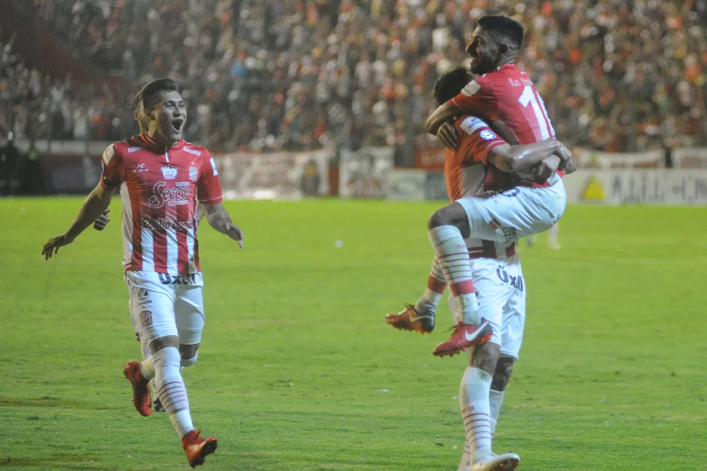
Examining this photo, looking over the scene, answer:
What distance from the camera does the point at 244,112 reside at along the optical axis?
70875 millimetres

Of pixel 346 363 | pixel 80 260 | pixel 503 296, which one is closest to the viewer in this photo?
pixel 503 296

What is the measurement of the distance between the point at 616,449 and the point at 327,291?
1549 cm

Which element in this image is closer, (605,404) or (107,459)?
(107,459)

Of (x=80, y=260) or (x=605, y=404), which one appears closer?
(x=605, y=404)

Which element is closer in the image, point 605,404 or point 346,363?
point 605,404

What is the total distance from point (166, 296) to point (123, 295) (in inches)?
596

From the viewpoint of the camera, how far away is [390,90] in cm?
6925

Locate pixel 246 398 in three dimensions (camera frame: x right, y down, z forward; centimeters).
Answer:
(-76, 116, 1475)

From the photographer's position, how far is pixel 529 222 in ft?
32.9

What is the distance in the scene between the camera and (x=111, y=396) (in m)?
14.6

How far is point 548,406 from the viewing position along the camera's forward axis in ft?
48.0

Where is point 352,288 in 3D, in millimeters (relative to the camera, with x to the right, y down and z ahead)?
(-9, 718, 27891)

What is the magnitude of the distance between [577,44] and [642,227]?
69.3ft

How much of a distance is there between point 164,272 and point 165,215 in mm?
326

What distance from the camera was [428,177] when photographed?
65.2 meters

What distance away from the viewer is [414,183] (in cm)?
6556

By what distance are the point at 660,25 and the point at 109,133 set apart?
764 inches

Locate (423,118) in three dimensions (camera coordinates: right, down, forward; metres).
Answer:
(2.24, -3.71, 66.12)

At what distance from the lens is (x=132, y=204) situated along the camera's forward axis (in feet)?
36.8

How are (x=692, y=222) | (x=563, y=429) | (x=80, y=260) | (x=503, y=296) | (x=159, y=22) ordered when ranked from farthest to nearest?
(x=159, y=22), (x=692, y=222), (x=80, y=260), (x=563, y=429), (x=503, y=296)

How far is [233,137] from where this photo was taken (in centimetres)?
7069

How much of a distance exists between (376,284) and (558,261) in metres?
7.07
